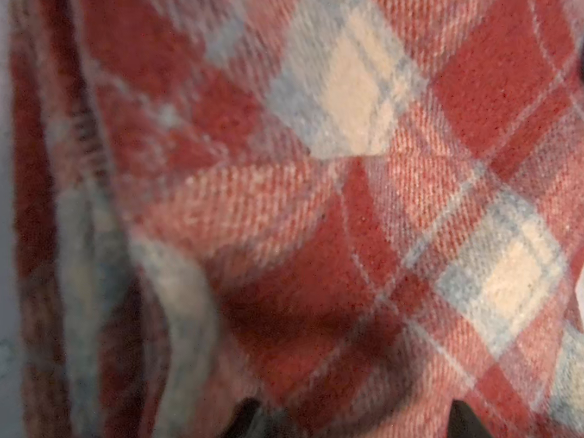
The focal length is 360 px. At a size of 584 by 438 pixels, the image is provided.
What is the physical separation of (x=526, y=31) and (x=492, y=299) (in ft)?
0.29

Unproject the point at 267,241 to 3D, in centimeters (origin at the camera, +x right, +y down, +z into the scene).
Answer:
(-0.5, 0.5, 9.2)

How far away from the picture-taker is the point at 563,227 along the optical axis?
12.7cm

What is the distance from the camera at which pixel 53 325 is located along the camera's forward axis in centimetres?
8.9

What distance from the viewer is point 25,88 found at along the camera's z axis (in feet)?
0.30

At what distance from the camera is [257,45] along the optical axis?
80 millimetres

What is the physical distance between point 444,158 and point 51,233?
0.337ft

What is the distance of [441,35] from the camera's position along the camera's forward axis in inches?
3.93

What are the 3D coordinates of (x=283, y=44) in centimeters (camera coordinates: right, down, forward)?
(-0.1, -3.7, 8.3)

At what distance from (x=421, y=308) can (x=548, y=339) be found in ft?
0.23

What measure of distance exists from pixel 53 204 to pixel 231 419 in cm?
6.1

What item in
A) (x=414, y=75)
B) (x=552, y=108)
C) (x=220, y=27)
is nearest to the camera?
(x=220, y=27)

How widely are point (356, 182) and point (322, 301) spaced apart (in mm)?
32

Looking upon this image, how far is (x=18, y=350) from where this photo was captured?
90 mm

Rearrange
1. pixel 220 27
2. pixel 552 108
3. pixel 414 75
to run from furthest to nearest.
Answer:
1. pixel 552 108
2. pixel 414 75
3. pixel 220 27

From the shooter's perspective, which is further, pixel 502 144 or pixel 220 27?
pixel 502 144

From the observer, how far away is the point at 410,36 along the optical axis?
0.315 ft

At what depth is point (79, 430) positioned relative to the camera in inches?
3.50

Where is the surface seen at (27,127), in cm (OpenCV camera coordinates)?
(-5.6, -1.9, 9.0)

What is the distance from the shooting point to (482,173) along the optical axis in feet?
0.38

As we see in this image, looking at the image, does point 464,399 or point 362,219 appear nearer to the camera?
point 362,219

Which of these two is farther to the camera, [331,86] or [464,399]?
[464,399]
